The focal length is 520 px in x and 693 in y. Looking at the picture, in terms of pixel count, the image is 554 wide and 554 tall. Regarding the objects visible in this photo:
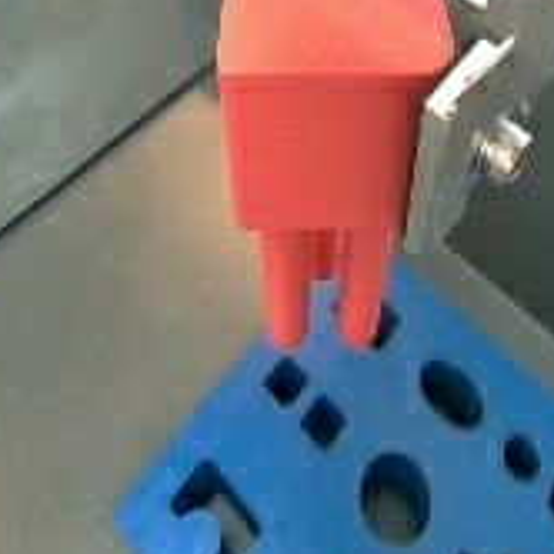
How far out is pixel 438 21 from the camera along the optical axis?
0.383ft

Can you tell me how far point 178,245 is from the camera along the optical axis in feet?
1.562

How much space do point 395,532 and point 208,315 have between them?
195mm

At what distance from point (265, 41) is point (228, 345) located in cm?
32.6

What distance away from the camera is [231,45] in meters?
0.113

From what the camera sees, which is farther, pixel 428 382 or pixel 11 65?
pixel 11 65

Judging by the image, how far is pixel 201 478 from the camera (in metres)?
0.344

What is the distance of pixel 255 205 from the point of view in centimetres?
13.3

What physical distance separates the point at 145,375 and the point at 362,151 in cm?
33.4

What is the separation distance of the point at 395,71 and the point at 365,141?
0.049 feet

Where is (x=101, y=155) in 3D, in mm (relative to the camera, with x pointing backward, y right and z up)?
(-531, -174, 92)

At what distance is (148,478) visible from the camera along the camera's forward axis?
0.331 m

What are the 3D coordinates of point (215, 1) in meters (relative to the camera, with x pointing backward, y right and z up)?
(-0.563, -0.066, 0.224)

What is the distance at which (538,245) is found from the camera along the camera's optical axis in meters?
0.380

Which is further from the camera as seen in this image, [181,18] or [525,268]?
[181,18]

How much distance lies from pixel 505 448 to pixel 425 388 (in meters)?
0.062

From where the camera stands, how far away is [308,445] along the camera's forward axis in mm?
333

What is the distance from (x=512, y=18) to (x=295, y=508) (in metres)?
0.265

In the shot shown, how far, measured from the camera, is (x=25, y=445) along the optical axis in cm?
40.1

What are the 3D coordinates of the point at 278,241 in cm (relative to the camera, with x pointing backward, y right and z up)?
(-14.7, 0.1, 0.7)

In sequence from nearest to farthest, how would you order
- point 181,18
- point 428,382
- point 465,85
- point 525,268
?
point 465,85, point 428,382, point 525,268, point 181,18

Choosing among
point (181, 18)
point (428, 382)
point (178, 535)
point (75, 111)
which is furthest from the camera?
point (181, 18)

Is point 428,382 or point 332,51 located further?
point 428,382
